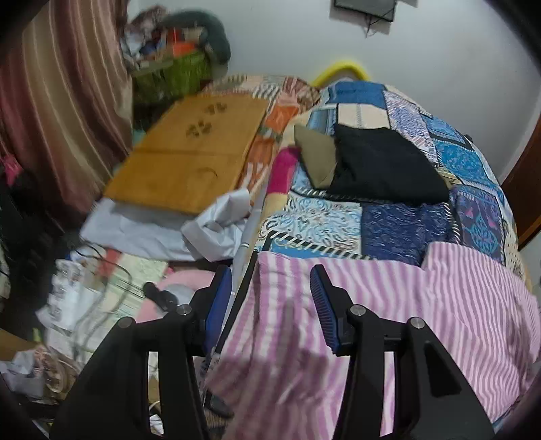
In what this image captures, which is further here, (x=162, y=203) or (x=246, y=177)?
(x=246, y=177)

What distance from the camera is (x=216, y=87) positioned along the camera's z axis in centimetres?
79.1

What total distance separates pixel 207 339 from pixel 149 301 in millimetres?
332

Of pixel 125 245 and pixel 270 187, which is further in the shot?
pixel 125 245

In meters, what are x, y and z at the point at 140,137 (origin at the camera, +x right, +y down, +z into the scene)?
(-0.940, -0.581, 1.198)

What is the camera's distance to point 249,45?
42.40 inches

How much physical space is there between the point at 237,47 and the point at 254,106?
1003 mm

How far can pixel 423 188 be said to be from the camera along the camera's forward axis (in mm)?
303

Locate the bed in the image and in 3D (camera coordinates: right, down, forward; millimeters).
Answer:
(388, 216), at (182, -3, 284)

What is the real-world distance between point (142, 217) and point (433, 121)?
1.004 meters

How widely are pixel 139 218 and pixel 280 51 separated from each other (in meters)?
1.386

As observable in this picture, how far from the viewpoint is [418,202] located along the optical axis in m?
0.302

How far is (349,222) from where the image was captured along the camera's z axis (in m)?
0.268

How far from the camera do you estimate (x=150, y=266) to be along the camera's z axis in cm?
38.1

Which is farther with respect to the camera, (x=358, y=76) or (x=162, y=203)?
(x=358, y=76)

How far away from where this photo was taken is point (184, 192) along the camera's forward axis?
386 millimetres

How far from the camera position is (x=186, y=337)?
6.1 cm

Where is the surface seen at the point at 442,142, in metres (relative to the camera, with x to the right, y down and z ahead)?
(0.573, -0.256, 0.483)
